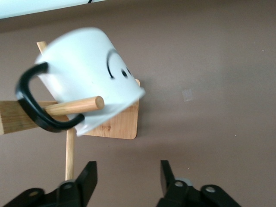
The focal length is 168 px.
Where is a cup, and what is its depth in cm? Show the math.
Position in the image: (86, 69)
Edges: (60, 36), (113, 116)
Apparent span = √((113 - 60)² + (116 - 36)²) = 96 px
True span ≈ 8.5 cm
Distance = focal length · true span / apparent span = 168 · 8.5 / 96 = 14.9 cm
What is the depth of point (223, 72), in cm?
43.0
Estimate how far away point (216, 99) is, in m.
0.432
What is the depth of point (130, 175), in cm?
45.6
